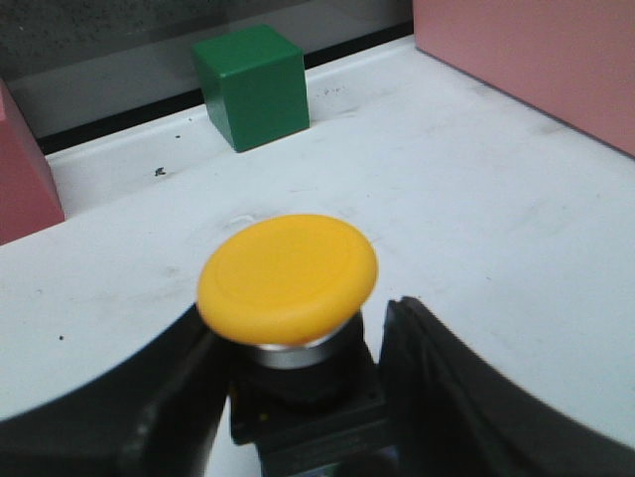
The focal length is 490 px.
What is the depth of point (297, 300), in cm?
9.3
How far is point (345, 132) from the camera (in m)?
0.29
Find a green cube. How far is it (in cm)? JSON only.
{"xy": [250, 70], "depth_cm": 25.5}
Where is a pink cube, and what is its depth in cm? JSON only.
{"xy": [30, 201], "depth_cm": 23.2}
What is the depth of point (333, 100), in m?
0.32
